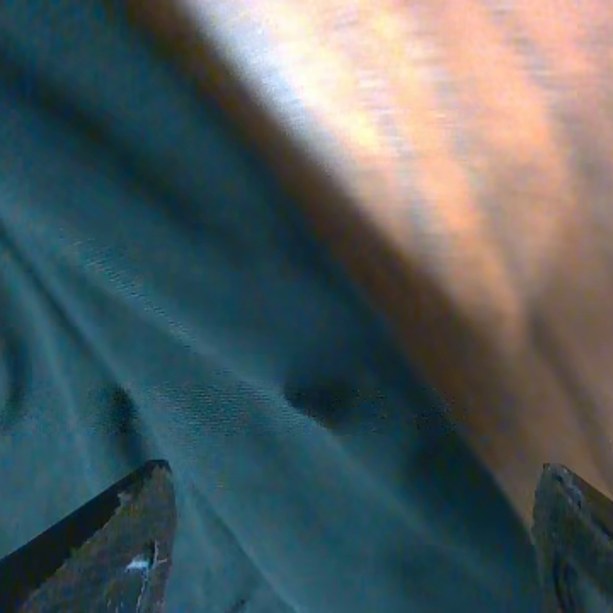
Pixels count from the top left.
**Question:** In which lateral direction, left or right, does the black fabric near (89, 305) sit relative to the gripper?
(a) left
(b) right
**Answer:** (a) left

